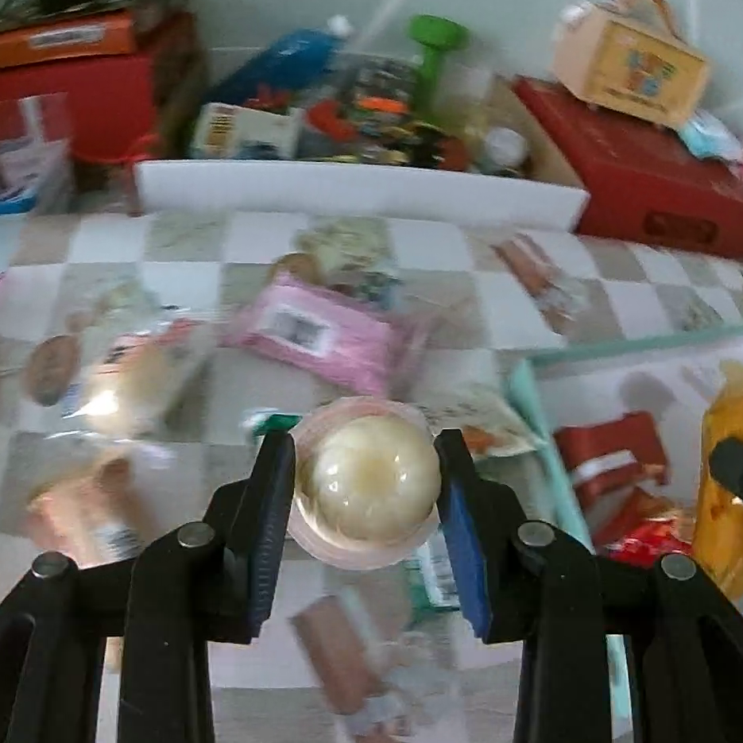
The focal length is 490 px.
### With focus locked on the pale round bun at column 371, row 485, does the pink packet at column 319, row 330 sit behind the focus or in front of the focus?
behind the focus

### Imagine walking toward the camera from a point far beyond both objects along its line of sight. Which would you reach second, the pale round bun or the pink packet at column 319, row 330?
the pale round bun

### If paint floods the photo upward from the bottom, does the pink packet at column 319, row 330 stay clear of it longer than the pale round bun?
yes

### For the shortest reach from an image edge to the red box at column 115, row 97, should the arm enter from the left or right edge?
left

